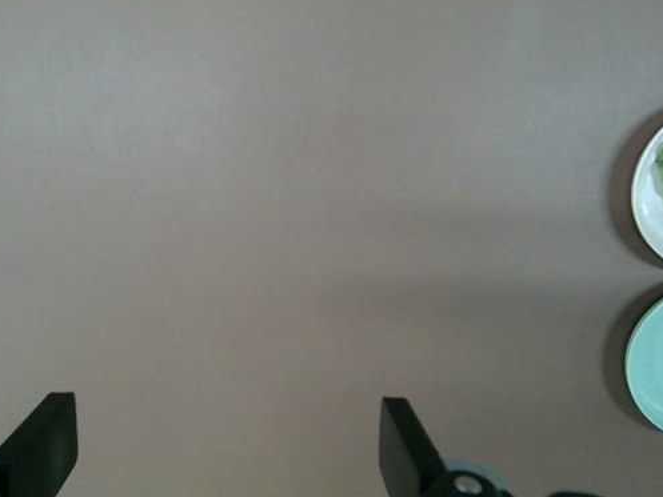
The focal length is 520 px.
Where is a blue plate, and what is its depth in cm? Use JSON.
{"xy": [655, 347], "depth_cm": 60.5}
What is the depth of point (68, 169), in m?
0.616
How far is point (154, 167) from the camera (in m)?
0.611
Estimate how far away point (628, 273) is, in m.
0.601
